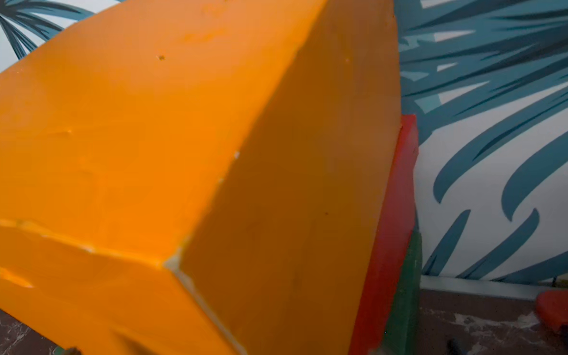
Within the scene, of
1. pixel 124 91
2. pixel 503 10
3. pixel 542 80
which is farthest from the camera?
pixel 542 80

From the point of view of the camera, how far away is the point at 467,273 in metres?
0.473

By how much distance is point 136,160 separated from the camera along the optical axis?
74 mm

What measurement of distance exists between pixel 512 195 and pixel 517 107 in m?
0.096

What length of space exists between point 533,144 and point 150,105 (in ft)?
1.295

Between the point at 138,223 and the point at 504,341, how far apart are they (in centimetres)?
44.1

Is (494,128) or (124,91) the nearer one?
(124,91)

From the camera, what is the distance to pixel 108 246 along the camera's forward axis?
55mm

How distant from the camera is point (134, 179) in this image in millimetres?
68

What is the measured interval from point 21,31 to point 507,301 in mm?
746

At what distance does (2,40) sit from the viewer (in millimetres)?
458

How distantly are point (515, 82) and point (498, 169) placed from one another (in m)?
0.089

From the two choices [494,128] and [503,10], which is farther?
[494,128]

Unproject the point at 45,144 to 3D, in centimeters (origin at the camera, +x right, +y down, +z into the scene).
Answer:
(-8.5, -1.1, 10.1)

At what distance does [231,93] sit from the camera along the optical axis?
83 mm

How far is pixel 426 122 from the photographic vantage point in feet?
1.258

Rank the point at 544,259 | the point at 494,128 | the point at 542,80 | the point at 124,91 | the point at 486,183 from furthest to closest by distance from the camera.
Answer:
the point at 544,259 → the point at 486,183 → the point at 494,128 → the point at 542,80 → the point at 124,91

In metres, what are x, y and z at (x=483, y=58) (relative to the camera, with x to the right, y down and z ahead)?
(0.179, -0.103, 0.340)

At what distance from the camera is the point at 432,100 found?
14.57 inches

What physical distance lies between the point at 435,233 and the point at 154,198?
1.480ft

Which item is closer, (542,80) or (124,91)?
(124,91)

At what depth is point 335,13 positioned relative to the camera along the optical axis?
0.380ft

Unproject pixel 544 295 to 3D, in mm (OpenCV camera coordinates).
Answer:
(266, 116, 397)
